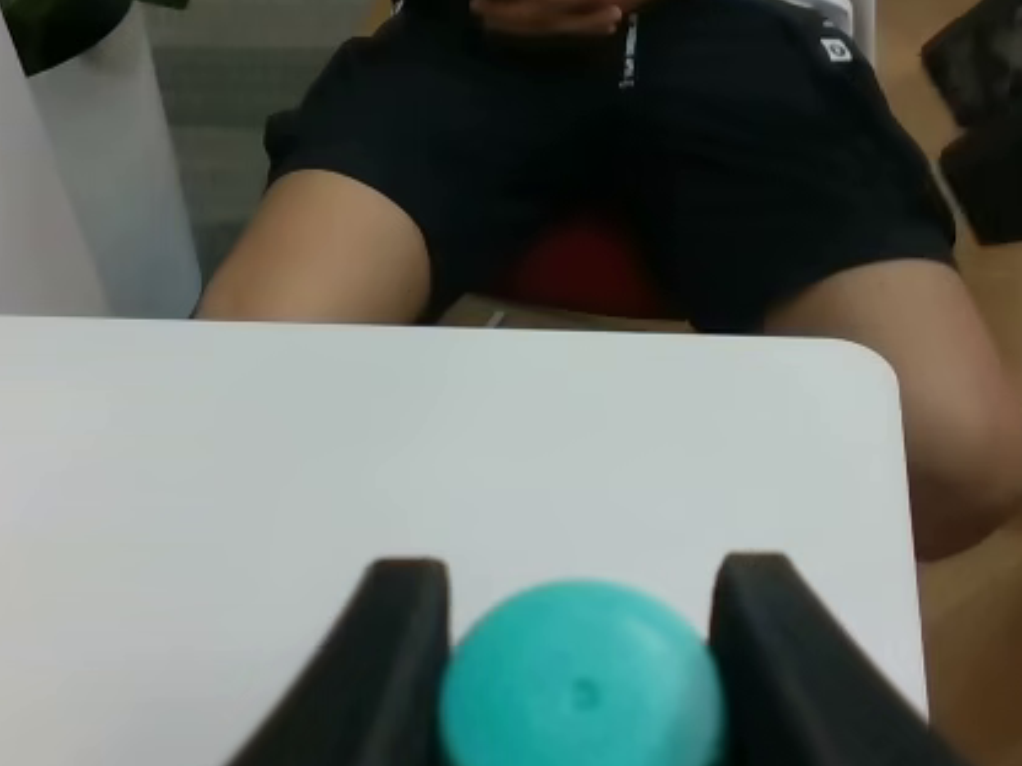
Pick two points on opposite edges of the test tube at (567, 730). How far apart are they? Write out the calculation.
Physical size ≈ 2.0 cm
Endpoints: (440, 730), (723, 730)
Size in pixels = 723 − 440 = 283 px
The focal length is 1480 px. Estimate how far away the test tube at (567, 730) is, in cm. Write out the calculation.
Distance = focal length × physical size / size in pixels = 1480 × 2.0 / 283 = 10.5 cm
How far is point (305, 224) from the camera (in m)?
1.012
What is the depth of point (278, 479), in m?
0.592
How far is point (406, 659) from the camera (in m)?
0.102
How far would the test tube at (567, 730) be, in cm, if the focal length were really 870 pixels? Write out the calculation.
Distance = focal length × physical size / size in pixels = 870 × 2.0 / 283 = 6.1 cm
